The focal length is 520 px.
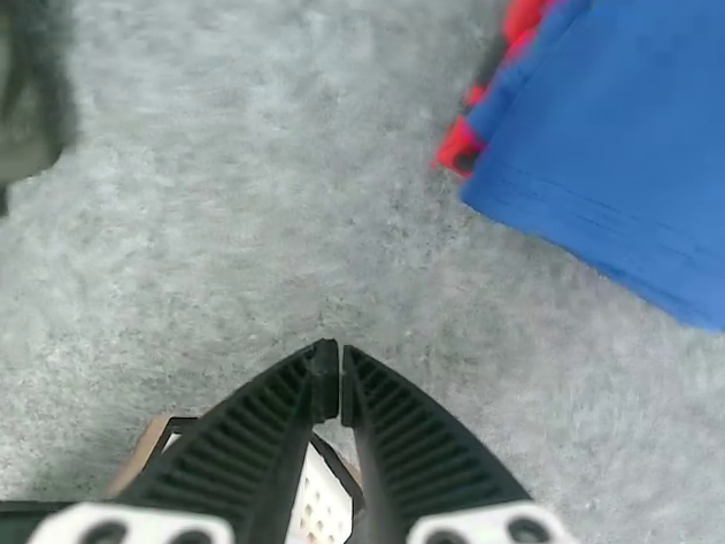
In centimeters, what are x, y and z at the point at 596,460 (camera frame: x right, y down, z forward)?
(11.7, 9.4, 25.7)

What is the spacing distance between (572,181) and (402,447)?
0.12m

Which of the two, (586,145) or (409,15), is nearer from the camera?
(586,145)

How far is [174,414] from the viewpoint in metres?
0.25

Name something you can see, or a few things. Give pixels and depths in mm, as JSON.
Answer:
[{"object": "folded blue shirt", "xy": [615, 158], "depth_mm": 169}, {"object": "red shirt", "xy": [456, 140], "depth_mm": 194}]

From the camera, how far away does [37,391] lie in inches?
9.64

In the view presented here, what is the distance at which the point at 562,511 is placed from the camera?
0.877 feet

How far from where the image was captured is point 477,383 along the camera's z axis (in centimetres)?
24.2

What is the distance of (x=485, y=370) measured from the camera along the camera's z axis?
0.787 feet

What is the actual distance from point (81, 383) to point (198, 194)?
0.11m

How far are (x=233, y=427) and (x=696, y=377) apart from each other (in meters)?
0.23

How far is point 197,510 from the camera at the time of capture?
79 millimetres

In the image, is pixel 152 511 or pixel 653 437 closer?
pixel 152 511

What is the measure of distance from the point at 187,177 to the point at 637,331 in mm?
207

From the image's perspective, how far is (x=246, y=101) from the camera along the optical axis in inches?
7.93

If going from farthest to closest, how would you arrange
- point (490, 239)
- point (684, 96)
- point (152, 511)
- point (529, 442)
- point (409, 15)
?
point (529, 442) > point (490, 239) > point (409, 15) > point (684, 96) > point (152, 511)

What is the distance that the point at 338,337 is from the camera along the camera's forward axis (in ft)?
0.77

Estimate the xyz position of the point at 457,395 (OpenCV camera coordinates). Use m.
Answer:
(0.045, 0.058, 0.244)
